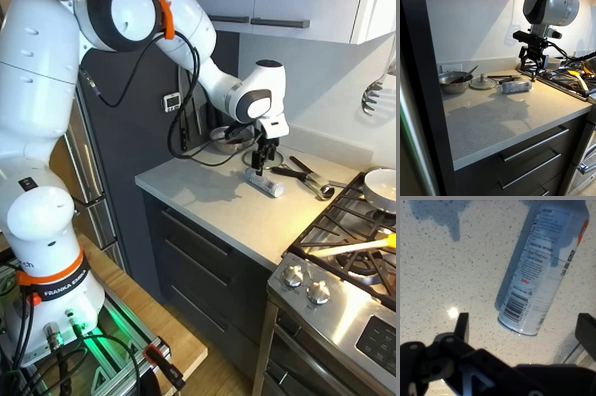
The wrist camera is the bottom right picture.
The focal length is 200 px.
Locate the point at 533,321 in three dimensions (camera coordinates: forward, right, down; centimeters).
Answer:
(23.9, 4.2, 2.8)

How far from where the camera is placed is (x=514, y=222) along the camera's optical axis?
25.3 centimetres

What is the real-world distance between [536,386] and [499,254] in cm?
20.8

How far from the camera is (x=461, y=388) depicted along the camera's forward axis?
10.1cm

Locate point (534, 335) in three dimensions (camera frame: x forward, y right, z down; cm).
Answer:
(25.4, 4.6, 4.7)

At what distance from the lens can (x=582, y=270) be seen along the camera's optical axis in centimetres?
29.8

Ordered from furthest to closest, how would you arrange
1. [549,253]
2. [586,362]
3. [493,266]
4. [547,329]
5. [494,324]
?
[586,362], [547,329], [494,324], [493,266], [549,253]

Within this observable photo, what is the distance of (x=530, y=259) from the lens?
226 millimetres

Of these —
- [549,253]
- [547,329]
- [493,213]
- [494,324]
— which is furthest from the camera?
[547,329]

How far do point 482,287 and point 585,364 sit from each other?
230 millimetres

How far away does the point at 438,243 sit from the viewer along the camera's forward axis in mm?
238

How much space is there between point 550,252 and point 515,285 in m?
0.053

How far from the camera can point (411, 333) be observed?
0.267 meters

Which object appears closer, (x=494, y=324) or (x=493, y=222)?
(x=493, y=222)

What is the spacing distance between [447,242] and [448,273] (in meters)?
0.040

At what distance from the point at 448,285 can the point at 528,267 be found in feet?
0.346

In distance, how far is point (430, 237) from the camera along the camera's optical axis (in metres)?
0.234

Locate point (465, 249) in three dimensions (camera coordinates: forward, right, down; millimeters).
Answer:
(248, -41, -60)

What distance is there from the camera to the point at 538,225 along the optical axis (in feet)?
0.729

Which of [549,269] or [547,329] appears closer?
[549,269]

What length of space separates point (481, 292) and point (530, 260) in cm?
8.2

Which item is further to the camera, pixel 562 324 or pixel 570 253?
pixel 562 324

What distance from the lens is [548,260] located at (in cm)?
21.9
